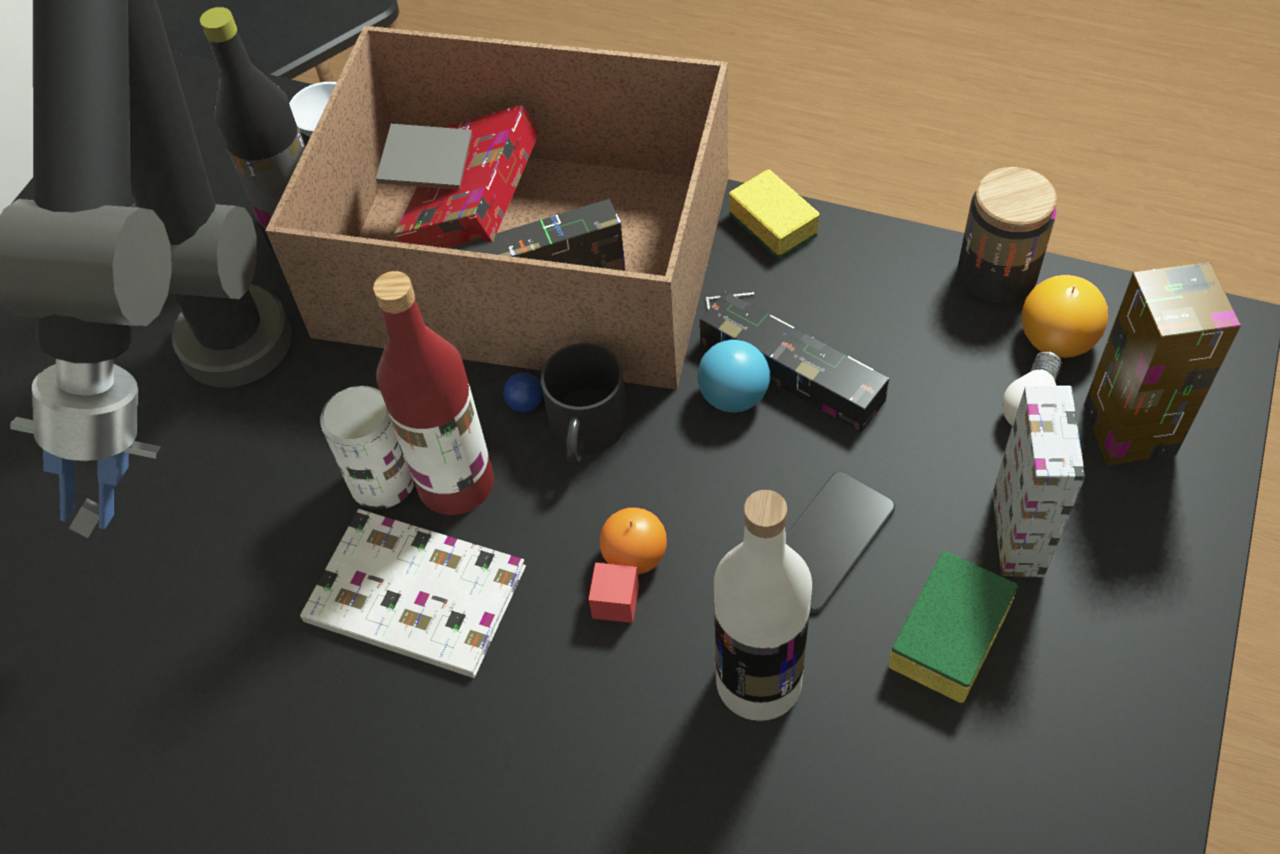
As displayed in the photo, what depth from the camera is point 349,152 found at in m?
1.47

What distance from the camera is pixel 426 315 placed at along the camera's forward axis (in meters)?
1.38

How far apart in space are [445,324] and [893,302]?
1.542 ft

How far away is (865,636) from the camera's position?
1.23 metres

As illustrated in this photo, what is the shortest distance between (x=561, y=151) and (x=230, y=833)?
819mm

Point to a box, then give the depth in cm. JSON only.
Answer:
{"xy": [799, 361], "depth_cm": 135.1}

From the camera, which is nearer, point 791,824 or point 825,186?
point 791,824

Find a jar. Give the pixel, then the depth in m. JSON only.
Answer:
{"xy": [1006, 234], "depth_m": 1.341}

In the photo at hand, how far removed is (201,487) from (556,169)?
0.54m

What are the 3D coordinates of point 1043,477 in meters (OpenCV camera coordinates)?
(0.329, 0.041, 1.108)

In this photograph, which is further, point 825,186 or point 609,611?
point 825,186

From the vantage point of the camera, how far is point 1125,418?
1247 mm

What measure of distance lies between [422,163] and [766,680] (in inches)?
26.14

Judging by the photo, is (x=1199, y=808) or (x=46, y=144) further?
(x=1199, y=808)

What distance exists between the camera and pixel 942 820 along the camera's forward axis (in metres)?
1.13

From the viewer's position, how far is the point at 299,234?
1.31 meters

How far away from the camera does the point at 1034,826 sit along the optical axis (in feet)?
3.68

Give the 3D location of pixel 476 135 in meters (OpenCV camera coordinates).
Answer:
(-0.178, -0.317, 1.479)

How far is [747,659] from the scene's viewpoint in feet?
3.56
